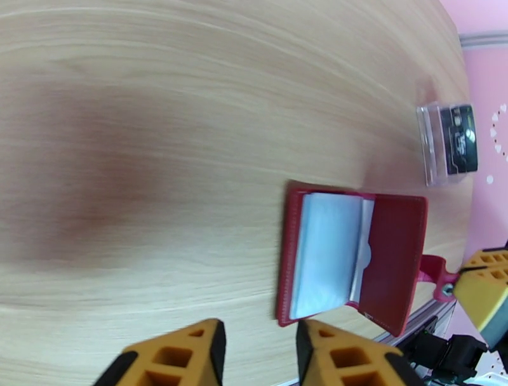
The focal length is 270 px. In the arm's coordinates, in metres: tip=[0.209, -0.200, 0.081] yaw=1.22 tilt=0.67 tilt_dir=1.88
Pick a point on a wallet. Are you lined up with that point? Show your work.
Wallet: at (394, 254)
Going straight down, the gripper lands at: (193, 269)
Error right in the image ≈ 0.139 m
Error up in the image ≈ -0.004 m
Image right, in the arm's axes = (cos(yaw), sin(yaw)) = (cos(1.22), sin(1.22)) = (0.344, 0.939)
Image up, in the arm's axes = (-sin(yaw), cos(yaw)) = (-0.939, 0.344)
Move = error right * image right + error up * image up = 0.139 * (0.344, 0.939) + (-0.004) * (-0.939, 0.344) = (0.052, 0.129) m
Target = tip + move = (0.209, -0.200) + (0.052, 0.129) = (0.261, -0.071) m
Length of the move = sqrt(0.052^2 + 0.129^2) = 0.139 m
Lined up (within 0.02 m)? 0.139 >= 0.02, so no
